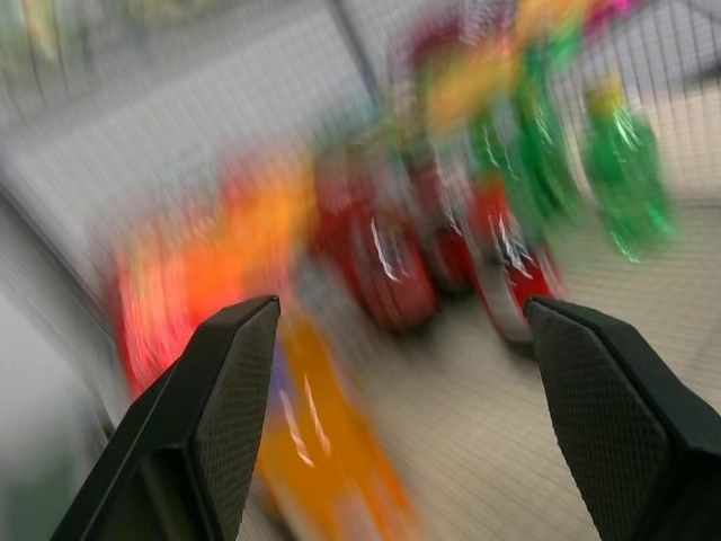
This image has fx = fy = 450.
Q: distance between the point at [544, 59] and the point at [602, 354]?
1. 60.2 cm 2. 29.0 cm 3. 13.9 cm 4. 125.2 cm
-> 2
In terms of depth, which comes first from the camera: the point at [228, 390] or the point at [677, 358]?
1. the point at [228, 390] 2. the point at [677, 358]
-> 1
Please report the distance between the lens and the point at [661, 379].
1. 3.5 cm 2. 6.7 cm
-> 2
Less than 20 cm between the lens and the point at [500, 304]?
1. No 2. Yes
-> 1
